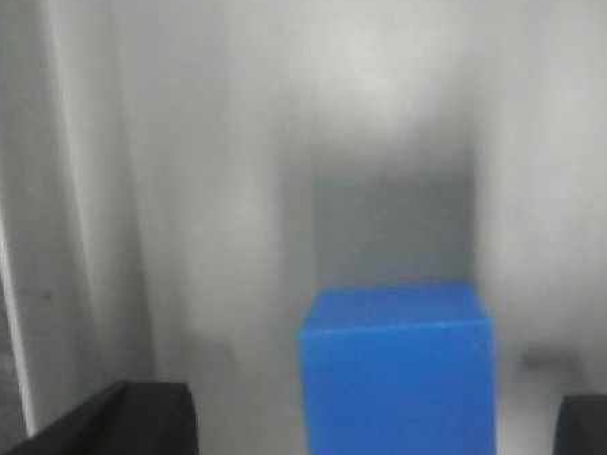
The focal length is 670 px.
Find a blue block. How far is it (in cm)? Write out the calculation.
Location: (395, 357)
Edges: (304, 400), (492, 388)
Size in pixels = √((492 − 304)² + (400 − 388)²) = 188 px
Real size ≈ 3.6 cm
Depth = focal length × real size / size in pixels = 670 × 3.6 / 188 = 12.8 cm
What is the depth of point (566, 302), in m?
0.153
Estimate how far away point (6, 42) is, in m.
0.136
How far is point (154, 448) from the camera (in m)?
0.103
